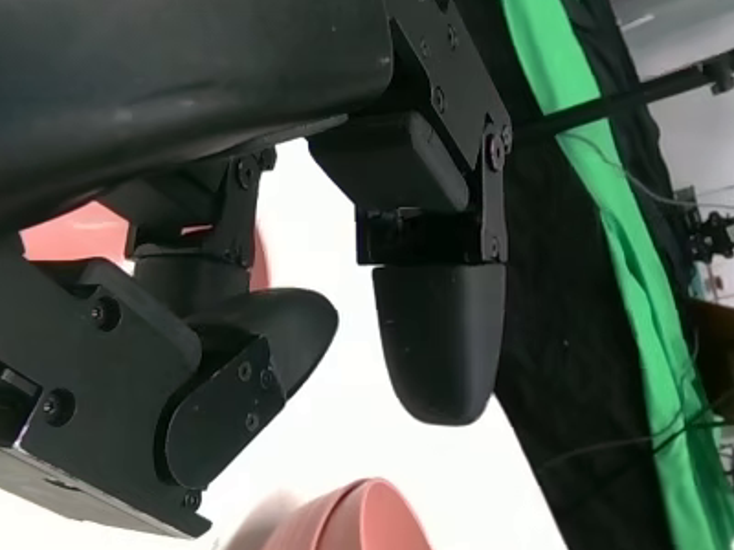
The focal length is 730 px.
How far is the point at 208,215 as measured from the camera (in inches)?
5.36

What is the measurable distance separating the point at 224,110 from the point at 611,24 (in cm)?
136.2

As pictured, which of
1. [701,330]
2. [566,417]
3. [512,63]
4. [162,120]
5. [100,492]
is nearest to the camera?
[162,120]

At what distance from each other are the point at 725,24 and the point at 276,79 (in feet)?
6.81

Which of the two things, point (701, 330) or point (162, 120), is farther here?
point (701, 330)

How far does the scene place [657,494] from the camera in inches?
39.25

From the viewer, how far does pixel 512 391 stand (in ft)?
3.27

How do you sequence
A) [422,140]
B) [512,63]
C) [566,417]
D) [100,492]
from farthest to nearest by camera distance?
[566,417] → [512,63] → [422,140] → [100,492]

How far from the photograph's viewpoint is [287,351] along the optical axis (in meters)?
0.12

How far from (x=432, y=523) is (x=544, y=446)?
0.55m

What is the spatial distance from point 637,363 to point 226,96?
3.106ft

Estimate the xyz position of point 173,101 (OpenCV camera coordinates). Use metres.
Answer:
(-0.018, -0.016, 0.069)

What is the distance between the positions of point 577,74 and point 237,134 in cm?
89.0

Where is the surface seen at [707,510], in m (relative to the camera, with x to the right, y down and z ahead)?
(0.497, 0.345, 1.030)

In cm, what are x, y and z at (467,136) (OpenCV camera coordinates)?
(1.7, -2.4, 12.4)

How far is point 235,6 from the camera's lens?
0.241 ft

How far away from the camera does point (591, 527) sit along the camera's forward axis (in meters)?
1.05

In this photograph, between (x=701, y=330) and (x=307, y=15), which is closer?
(x=307, y=15)

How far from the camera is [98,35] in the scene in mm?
62

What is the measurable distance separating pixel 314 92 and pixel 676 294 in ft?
4.08

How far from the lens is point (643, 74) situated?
6.342 ft

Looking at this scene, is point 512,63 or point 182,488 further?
point 512,63

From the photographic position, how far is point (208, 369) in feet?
0.34
